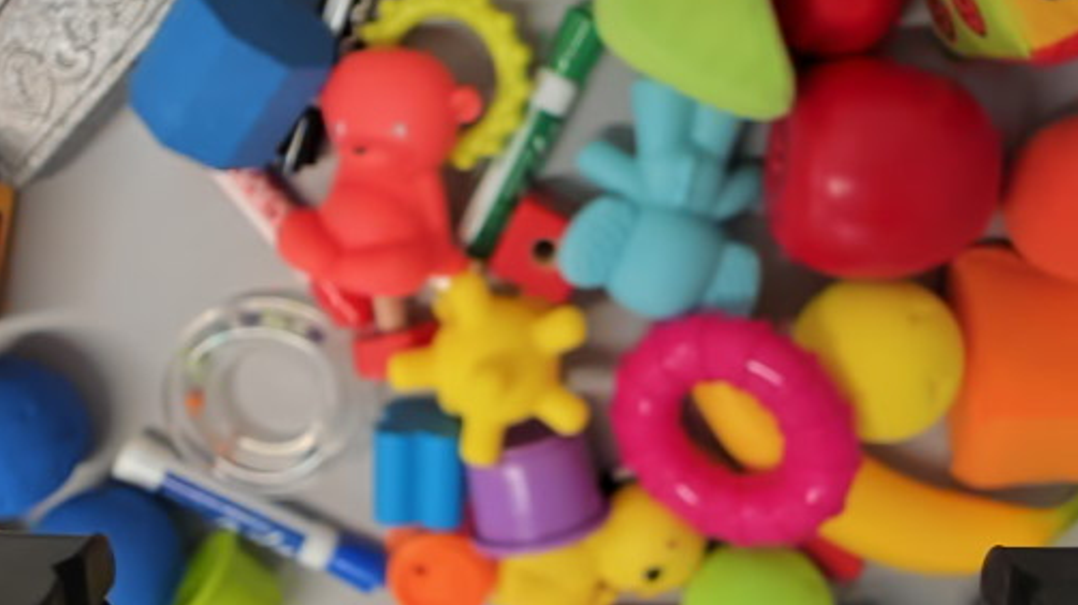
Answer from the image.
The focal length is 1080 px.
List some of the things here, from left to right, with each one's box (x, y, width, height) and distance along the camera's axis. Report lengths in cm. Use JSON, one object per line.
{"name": "blue marker", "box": [112, 433, 275, 159], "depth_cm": 44.9}
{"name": "red toy bear", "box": [277, 47, 204, 251], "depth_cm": 36.9}
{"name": "blue toy prism", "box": [374, 397, 92, 133], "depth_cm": 43.0}
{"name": "yellow toy star", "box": [389, 272, 202, 196], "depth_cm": 39.2}
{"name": "magenta toy ring", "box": [612, 313, 249, 234], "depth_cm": 39.3}

